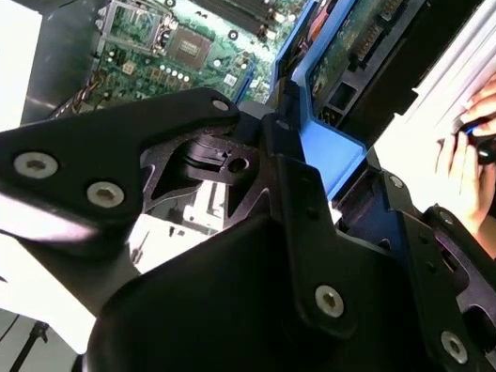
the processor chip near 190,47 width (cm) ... 4.1
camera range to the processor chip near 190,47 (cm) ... 42.4
